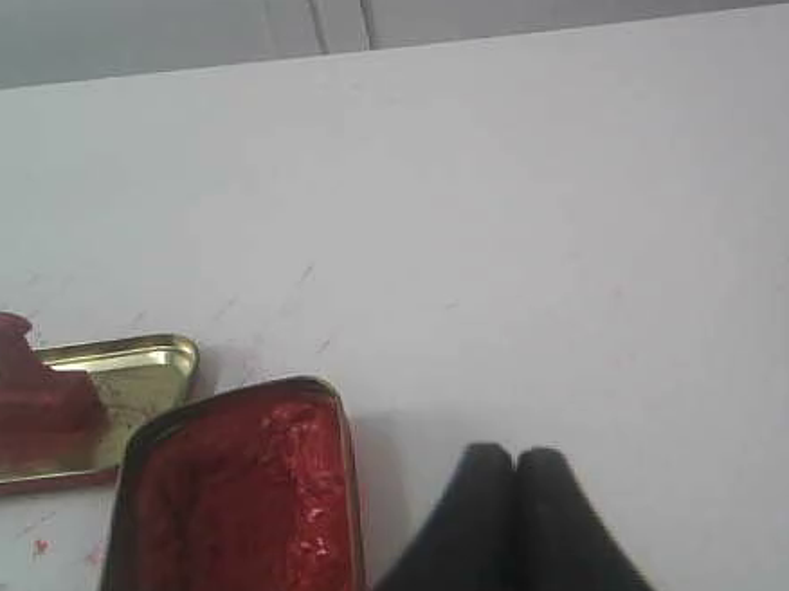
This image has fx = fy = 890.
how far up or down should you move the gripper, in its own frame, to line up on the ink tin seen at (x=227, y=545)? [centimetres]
Move the gripper 13.4 centimetres down.

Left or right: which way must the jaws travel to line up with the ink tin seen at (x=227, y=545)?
My answer: left.

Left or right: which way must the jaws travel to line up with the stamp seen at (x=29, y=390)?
My answer: left.

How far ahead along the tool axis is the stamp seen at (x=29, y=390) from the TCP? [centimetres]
Around 25.6 centimetres forward.

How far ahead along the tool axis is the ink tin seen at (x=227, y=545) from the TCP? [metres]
Still 0.167 metres.

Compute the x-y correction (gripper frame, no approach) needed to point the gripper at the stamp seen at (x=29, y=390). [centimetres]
The gripper should go 21.3 centimetres left and 11.8 centimetres down.

